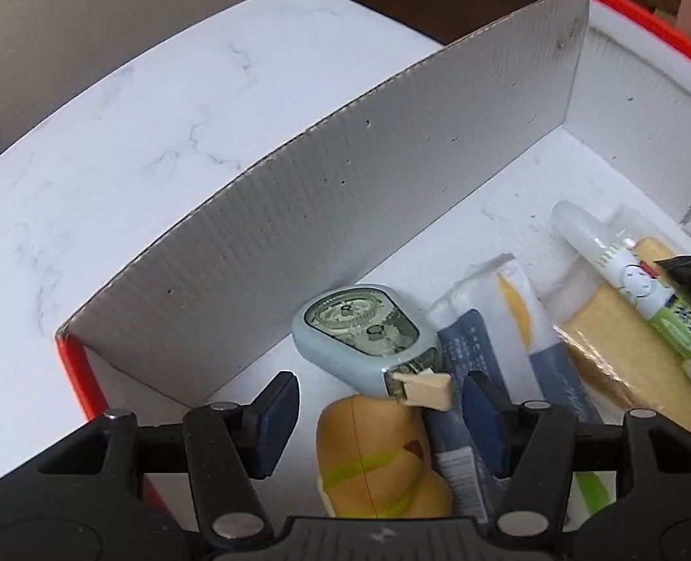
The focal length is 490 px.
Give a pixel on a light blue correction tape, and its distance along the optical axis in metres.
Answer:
[361,341], 0.188 metres

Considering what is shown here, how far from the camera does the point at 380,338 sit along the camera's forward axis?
18.6cm

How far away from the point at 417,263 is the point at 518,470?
18.2 centimetres

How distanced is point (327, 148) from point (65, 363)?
4.63 inches

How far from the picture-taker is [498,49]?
0.615ft

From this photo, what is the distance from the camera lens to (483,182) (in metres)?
0.265

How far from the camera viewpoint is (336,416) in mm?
180

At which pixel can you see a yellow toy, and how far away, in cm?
(374, 457), 16.7 cm

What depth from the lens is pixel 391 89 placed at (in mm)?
169

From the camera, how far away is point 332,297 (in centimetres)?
22.9

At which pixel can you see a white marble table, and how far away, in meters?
(63, 159), 0.346 meters

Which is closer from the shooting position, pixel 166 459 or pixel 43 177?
pixel 166 459

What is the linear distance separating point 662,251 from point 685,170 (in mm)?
50

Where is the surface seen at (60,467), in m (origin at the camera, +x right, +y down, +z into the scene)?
(-0.055, 0.036, 0.077)

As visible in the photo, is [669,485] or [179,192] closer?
[669,485]

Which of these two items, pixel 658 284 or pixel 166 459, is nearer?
pixel 166 459

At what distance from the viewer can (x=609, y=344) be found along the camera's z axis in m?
0.192

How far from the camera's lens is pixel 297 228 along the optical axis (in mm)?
191

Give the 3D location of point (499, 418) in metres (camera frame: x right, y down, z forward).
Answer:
(0.035, 0.032, 0.105)
